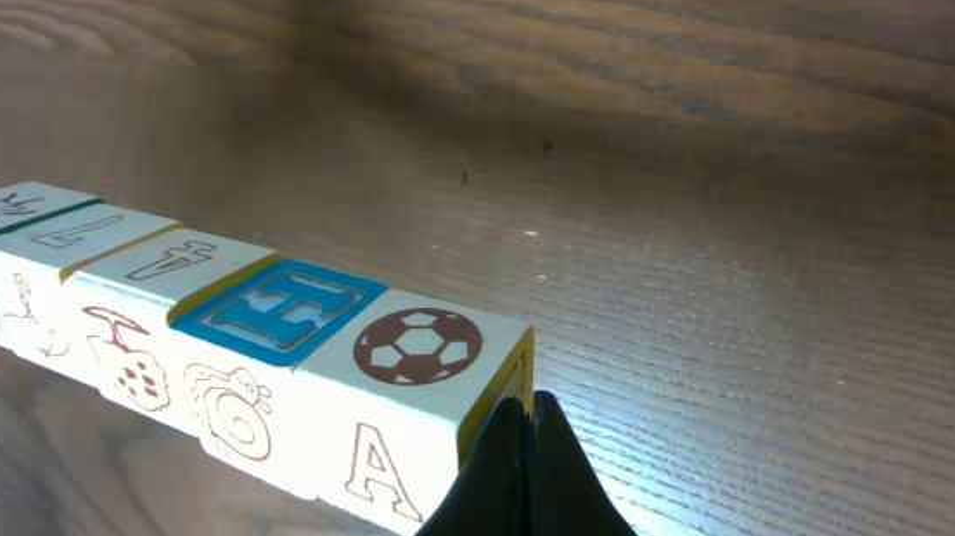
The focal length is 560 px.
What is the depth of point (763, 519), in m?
0.183
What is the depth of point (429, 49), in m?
0.248
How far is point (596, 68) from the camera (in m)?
0.218
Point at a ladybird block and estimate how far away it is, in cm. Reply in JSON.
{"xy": [28, 258], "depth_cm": 13.1}
